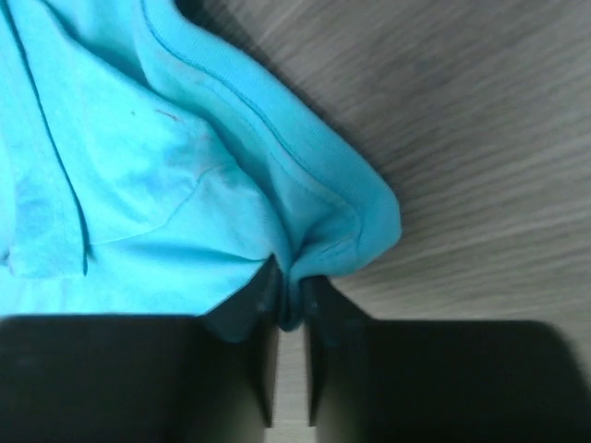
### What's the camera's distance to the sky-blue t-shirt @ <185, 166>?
148 mm

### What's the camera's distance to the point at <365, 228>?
124 mm

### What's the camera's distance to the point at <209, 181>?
144 mm

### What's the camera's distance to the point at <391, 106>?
109 mm

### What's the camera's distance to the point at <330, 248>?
130 mm

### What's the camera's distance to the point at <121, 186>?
172 mm

